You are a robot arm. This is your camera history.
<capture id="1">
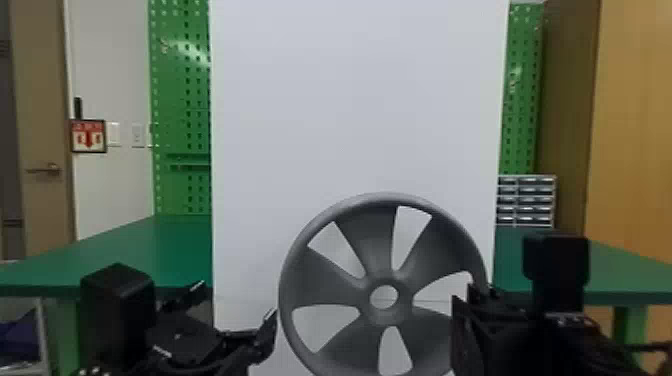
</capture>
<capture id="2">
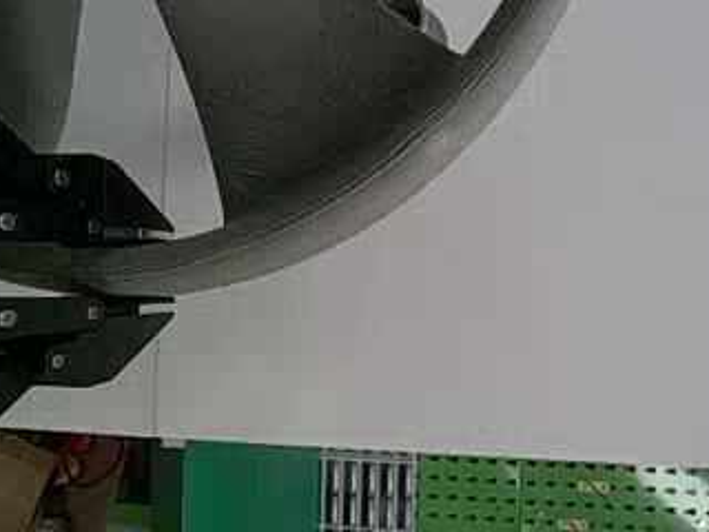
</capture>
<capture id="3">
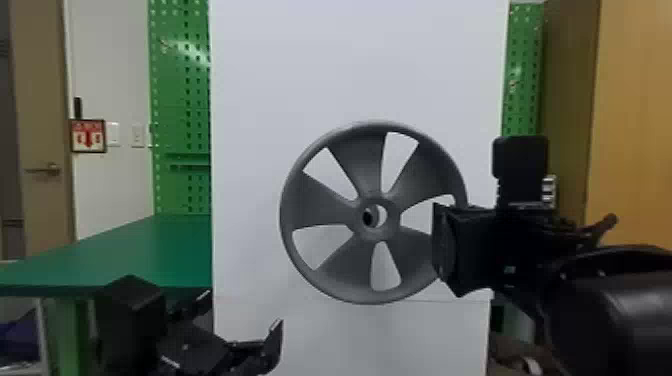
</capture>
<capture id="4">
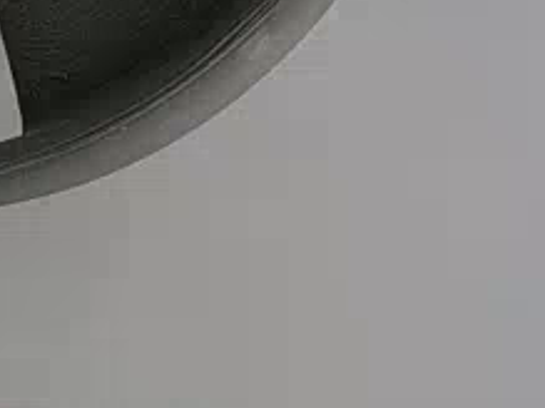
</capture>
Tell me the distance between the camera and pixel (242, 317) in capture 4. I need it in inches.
Somewhere near 13.2 inches.
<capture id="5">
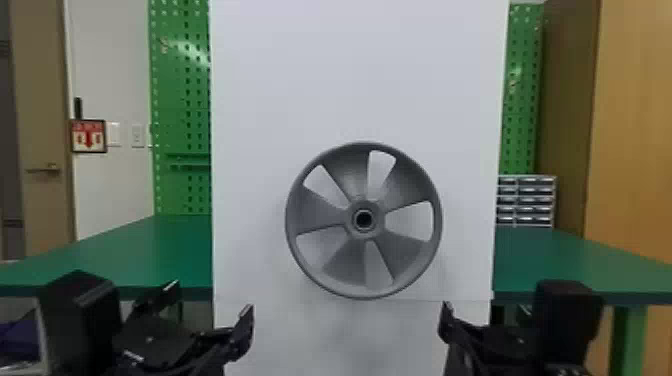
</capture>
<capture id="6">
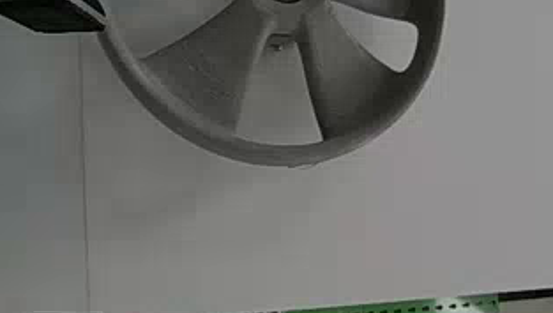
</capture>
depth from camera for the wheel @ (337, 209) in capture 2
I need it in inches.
The camera is 4.6 inches from the wheel @ (337, 209) in capture 2.
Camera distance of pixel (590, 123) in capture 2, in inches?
Looks like 14.6 inches.
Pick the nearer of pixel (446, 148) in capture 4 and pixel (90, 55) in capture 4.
Pixel (90, 55) in capture 4 is closer.
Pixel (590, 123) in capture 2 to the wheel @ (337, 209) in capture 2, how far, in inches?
Roughly 13.1 inches in a straight line.
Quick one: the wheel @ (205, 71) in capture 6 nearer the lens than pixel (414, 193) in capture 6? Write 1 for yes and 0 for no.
1
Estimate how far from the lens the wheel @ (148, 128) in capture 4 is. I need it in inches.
I'd estimate 4.6 inches.
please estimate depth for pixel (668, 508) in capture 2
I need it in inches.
I'd say 45.5 inches.
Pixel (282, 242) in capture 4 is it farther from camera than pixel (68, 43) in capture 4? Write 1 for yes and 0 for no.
1
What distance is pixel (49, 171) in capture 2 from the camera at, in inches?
That's 4.7 inches.
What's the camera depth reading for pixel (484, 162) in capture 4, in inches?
14.0 inches from the camera.
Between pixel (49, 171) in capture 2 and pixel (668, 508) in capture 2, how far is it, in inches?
About 58.4 inches.
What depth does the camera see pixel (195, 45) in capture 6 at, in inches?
It's about 11.8 inches away.
